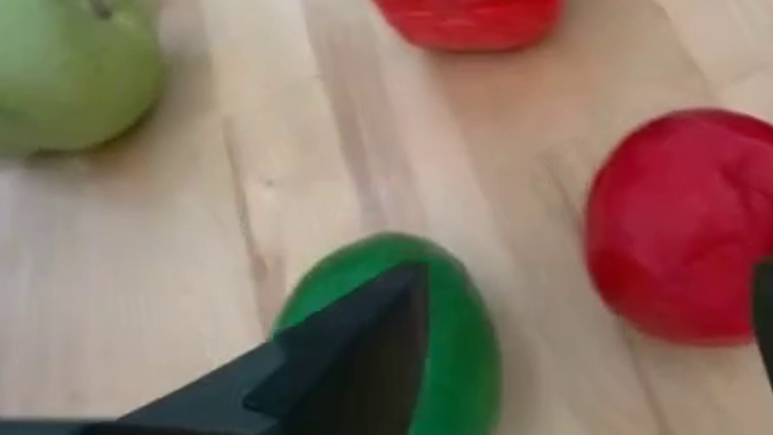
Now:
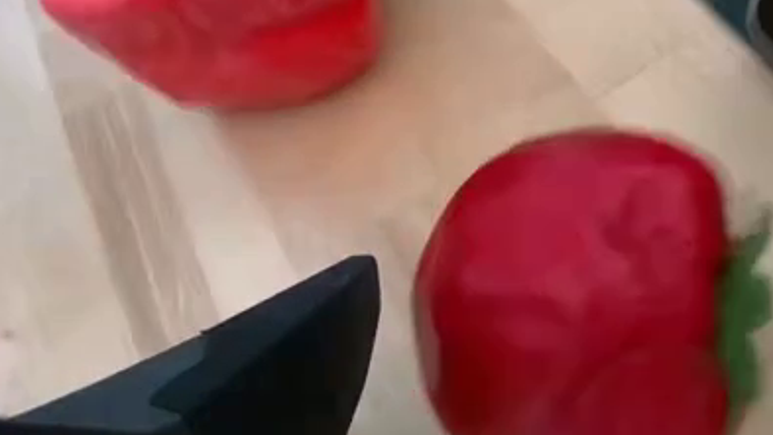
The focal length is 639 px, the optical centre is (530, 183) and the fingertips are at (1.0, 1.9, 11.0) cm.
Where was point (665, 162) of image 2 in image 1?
[767, 141]
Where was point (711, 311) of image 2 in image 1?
out of view
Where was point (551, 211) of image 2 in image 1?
[689, 160]
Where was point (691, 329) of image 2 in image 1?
[764, 247]
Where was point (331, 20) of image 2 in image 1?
[534, 0]
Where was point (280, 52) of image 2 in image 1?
[494, 17]
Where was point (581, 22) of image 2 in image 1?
[712, 27]
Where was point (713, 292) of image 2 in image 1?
out of view
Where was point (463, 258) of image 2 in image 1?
[630, 183]
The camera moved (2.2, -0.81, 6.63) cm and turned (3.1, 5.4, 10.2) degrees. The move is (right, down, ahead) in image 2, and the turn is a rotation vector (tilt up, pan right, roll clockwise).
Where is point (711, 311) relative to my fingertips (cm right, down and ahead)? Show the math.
In image 1: out of view, so can't triangulate
Depth ≈ 10.0 cm
Right of the camera = (x − centre x) × depth ÷ focal length = (711 − 530) × 10.0 ÷ 639 = 2.8 cm
Down from the camera = (y − centre y) × depth ÷ focal length = (311 − 183) × 10.0 ÷ 639 = 2.0 cm
Offset = (right, down, depth) − fingertips = (2.8, 2.0, 10.0) − (1.0, 1.9, 11.0) = (1.8, 0.1, -1.0) cm
Between the fingers? yes
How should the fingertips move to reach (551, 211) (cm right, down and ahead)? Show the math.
In image 1: (689, 160)
Lens distortion: small
Corrected for the turn = (689, 160) rotated by (-3.1, -5.4, -10.2) degrees = (623, 173)
Disparity in x = 623 − 551 = 72 px
Pixels from centre = 623 − 530 = 93 px
Depth = (focal length × move right − pixels from centre × move ahead) ÷ disparity = (639 × 2.2 − 93 × 6.63) ÷ 72 = (1405.8 − 616.59) ÷ 72 = 789.21 ÷ 72 = 11.0 cm
Right of the camera = (x − centre x) × depth ÷ focal length = (551 − 530) × 11.0 ÷ 639 = 0.4 cm
Down from the camera = (y − centre y) × depth ÷ focal length = (211 − 183) × 11.0 ÷ 639 = 0.5 cm
Offset = (right, down, depth) − fingertips = (0.4, 0.5, 11.0) − (1.0, 1.9, 11.0) = (-0.6, -1.4, 0.0) cm
Between the fingers? maybe
